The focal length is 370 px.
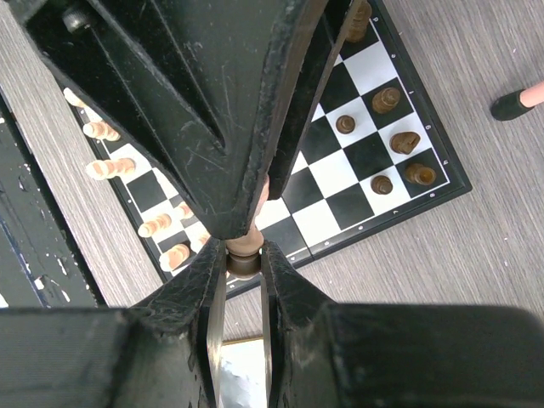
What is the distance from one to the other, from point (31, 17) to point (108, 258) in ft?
1.103

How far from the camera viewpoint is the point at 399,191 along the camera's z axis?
312 mm

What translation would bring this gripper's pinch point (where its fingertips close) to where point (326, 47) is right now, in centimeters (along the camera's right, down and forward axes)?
(2.6, -5.9, -5.0)

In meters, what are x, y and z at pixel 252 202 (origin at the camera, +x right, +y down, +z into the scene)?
(-0.006, 0.000, 0.104)

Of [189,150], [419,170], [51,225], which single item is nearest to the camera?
[189,150]

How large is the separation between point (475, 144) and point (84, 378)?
1.135 feet

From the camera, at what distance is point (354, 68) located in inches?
11.89

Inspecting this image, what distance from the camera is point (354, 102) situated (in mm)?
306

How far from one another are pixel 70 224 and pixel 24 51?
0.590 ft

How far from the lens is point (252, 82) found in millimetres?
79

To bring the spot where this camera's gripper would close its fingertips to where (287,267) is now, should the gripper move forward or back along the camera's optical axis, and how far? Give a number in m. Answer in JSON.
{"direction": "back", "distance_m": 0.039}

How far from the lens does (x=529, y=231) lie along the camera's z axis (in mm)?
320

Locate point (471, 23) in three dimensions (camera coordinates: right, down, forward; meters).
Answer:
(0.160, -0.145, 0.302)

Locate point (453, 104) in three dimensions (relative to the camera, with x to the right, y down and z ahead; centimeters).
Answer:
(15.0, -8.3, 31.3)

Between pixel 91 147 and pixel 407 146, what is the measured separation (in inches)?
10.99

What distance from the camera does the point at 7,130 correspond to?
36.6 cm

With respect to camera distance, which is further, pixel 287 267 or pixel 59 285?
pixel 59 285

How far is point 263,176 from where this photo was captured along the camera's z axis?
0.100 m

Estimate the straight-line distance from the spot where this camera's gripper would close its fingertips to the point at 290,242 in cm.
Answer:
18.4

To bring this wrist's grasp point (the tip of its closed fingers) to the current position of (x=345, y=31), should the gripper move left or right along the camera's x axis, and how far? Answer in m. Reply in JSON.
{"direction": "right", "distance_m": 0.031}

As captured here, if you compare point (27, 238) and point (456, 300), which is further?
point (27, 238)

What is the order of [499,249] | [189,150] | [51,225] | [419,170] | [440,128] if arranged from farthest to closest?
[51,225] → [499,249] → [440,128] → [419,170] → [189,150]

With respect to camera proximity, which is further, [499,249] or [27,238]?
[27,238]

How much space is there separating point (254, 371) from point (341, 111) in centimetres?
26.3

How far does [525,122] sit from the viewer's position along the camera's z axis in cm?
30.8

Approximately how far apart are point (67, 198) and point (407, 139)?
328mm

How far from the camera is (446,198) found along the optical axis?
1.014 feet
